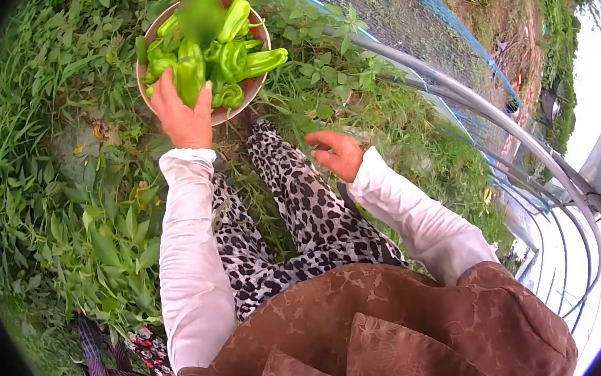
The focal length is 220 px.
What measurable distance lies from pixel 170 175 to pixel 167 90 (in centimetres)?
12.8

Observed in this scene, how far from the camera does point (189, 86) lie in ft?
0.940

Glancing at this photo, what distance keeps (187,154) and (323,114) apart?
17.36 inches

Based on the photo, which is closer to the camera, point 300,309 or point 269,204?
point 300,309

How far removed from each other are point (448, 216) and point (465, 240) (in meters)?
0.057

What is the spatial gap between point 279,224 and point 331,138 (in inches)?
18.32

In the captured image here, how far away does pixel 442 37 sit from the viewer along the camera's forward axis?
4.024ft

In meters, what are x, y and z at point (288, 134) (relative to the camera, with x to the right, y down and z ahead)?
(-0.043, -0.198, 0.809)

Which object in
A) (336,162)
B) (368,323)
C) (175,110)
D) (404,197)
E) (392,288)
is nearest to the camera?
(368,323)

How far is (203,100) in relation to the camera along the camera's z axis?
0.913 feet

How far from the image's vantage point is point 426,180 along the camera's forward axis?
1.257 metres

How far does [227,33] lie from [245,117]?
0.523 meters

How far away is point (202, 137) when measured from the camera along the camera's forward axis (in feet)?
0.916

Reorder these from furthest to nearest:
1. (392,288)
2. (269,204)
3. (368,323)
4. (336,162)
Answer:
(269,204) > (336,162) > (392,288) > (368,323)

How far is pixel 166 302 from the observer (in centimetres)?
21.3

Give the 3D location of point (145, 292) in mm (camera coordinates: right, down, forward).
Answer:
(-270, 186, 287)

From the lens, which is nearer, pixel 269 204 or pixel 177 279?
pixel 177 279

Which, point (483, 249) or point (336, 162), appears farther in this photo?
point (336, 162)

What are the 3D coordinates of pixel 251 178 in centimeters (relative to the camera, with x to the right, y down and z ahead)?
(-14.9, -2.7, 66.6)

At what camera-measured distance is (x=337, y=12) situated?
0.410 m

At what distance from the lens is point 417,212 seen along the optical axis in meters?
0.304

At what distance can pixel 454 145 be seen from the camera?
1.475m

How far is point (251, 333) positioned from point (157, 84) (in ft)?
1.158
